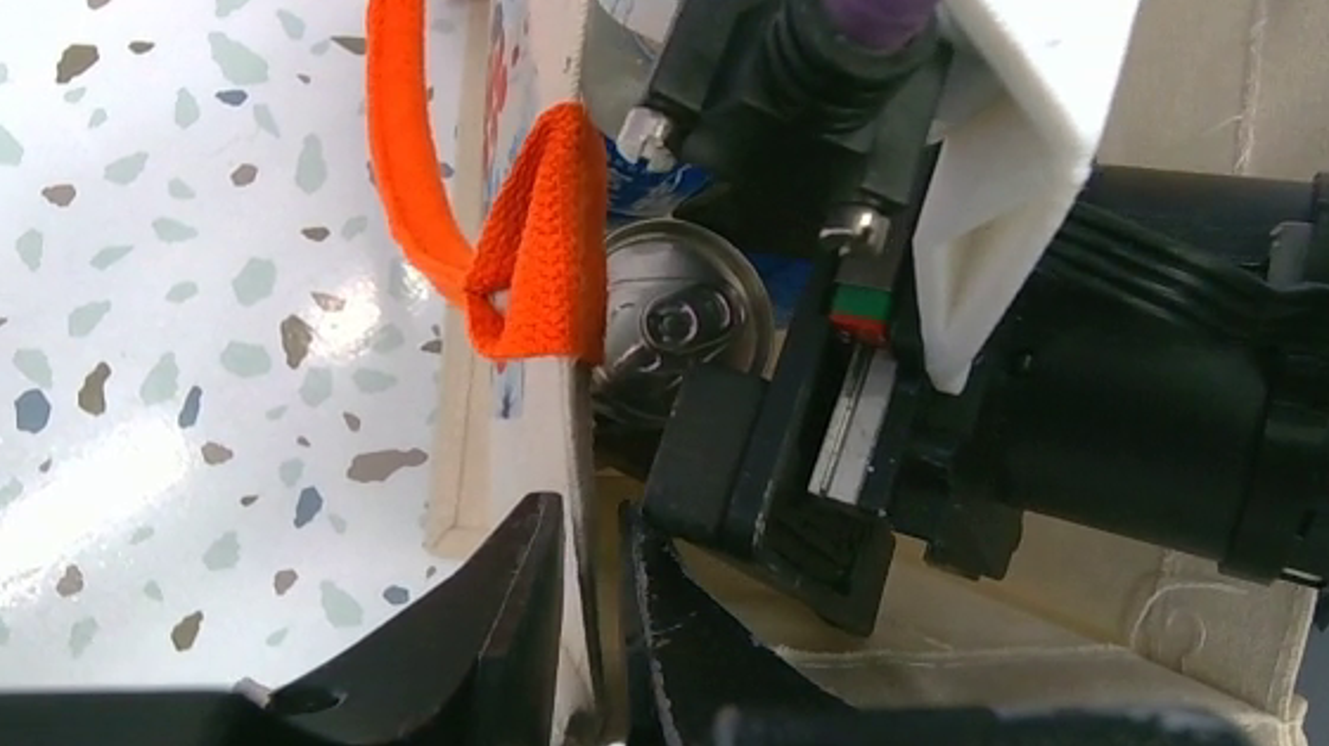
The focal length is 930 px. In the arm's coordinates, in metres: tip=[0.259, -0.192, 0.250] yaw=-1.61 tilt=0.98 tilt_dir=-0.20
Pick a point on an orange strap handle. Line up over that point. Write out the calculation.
Orange strap handle: at (538, 256)
Going straight down, the gripper lands at: (589, 512)
Gap right in the image: about -0.011 m
Gap up in the image: about 0.039 m
Image right, in the arm's axes = (cos(yaw), sin(yaw)) = (cos(-1.61), sin(-1.61)) = (-0.039, -0.999)
Image up, in the arm's axes = (-sin(yaw), cos(yaw)) = (0.999, -0.039)
Move = gap right * image right + gap up * image up = -0.011 * (-0.039, -0.999) + 0.039 * (0.999, -0.039) = (0.039, 0.009) m
Goal = tip + move = (0.259, -0.192) + (0.039, 0.009) = (0.298, -0.183) m
Length of the move = sqrt(0.039^2 + 0.009^2) = 0.040 m
Lined up already (within 0.02 m)? 0.040 >= 0.02, so no
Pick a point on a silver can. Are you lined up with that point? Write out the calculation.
Silver can: at (690, 304)
Going straight down, the gripper lands at: (589, 512)
Gap right in the image: about 0.038 m
Gap up in the image: about 0.048 m
Image right, in the arm's axes = (cos(yaw), sin(yaw)) = (cos(-1.61), sin(-1.61)) = (-0.039, -0.999)
Image up, in the arm's axes = (-sin(yaw), cos(yaw)) = (0.999, -0.039)
Move = gap right * image right + gap up * image up = 0.038 * (-0.039, -0.999) + 0.048 * (0.999, -0.039) = (0.046, -0.040) m
Goal = tip + move = (0.259, -0.192) + (0.046, -0.040) = (0.305, -0.232) m
Length of the move = sqrt(0.046^2 + (-0.040)^2) = 0.061 m
Lined up (within 0.02 m)? 0.061 >= 0.02, so no
